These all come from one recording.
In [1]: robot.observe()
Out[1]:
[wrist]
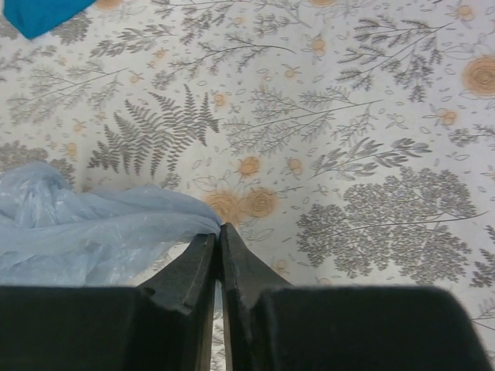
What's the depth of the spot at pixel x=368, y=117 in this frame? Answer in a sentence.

Looking through the camera, the spot at pixel x=368, y=117 is about 333 mm away.

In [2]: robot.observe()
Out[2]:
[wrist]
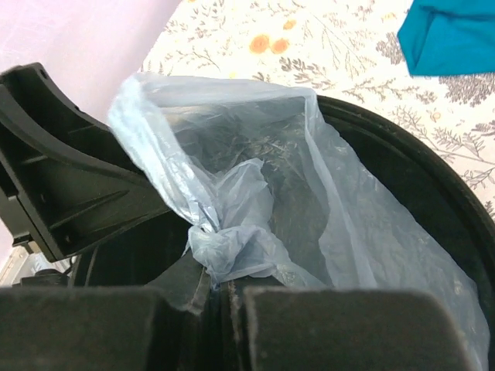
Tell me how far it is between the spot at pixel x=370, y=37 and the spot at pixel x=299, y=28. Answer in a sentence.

The real-world distance between the spot at pixel x=370, y=37 and the spot at pixel x=299, y=28 is approximately 111 mm.

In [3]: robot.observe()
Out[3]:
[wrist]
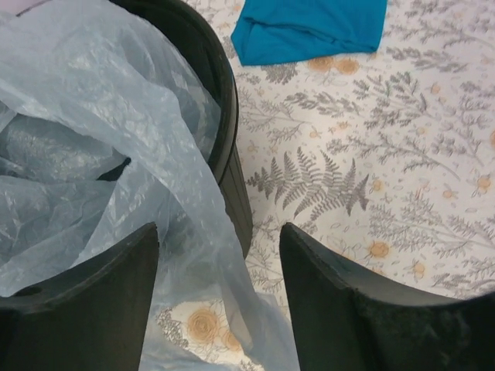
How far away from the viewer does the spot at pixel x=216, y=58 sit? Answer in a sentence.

The z-distance from the camera to the spot at pixel x=216, y=58 is 204 mm.

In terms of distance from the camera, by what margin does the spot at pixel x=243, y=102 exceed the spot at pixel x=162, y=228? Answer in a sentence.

Compared with the spot at pixel x=162, y=228, the spot at pixel x=243, y=102 is farther from the lens by 357 mm.

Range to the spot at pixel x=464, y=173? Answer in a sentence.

From the viewpoint of this photo, the spot at pixel x=464, y=173 is 423 mm away.

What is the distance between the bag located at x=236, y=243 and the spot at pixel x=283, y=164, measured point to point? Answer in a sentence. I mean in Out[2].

In the real scene, the bag located at x=236, y=243 and the spot at pixel x=283, y=164 are separated by 74 mm, point to point.

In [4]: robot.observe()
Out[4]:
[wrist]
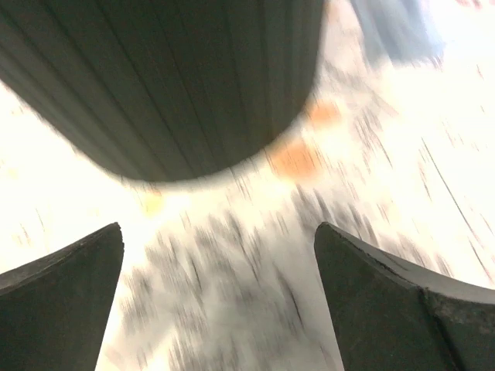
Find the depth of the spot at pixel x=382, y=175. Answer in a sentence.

In camera coordinates, the spot at pixel x=382, y=175 has a depth of 185 mm.

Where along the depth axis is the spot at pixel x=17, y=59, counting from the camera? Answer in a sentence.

The camera is separated from the spot at pixel x=17, y=59 by 115 mm.

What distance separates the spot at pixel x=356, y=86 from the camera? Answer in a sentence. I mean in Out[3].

Seen from the camera, the spot at pixel x=356, y=86 lies at a depth of 491 mm.

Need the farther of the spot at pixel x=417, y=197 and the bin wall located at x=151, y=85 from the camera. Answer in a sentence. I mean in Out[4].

Out of the spot at pixel x=417, y=197 and the bin wall located at x=151, y=85, the one further from the camera is the spot at pixel x=417, y=197.

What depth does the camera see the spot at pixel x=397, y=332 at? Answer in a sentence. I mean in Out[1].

The distance from the camera to the spot at pixel x=397, y=332 is 32 mm.

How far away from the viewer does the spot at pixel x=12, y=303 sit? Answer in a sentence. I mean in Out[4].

In camera coordinates, the spot at pixel x=12, y=303 has a depth of 67 mm.

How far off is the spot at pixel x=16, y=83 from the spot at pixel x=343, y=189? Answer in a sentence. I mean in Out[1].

The direct distance between the spot at pixel x=343, y=189 and the spot at pixel x=16, y=83 works out to 416 mm.

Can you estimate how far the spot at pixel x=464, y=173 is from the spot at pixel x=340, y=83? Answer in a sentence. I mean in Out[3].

The Euclidean distance from the spot at pixel x=340, y=83 to the spot at pixel x=464, y=173 measures 197 mm.

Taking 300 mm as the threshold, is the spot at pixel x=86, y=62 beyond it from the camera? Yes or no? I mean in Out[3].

No.

